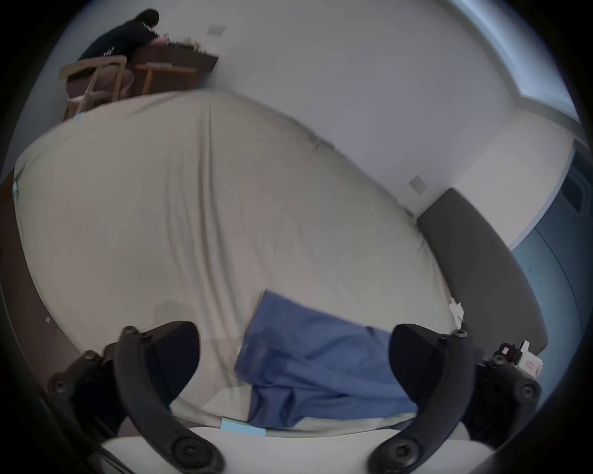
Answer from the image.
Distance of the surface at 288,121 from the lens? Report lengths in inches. 45.2 inches.
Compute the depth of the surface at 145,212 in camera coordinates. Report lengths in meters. 0.213 meters.
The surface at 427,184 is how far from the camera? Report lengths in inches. 48.2 inches.
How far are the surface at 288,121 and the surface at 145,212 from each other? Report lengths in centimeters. 127.4 centimeters.
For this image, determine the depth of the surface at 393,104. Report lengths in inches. 35.8 inches.
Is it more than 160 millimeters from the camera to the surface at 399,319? Yes.
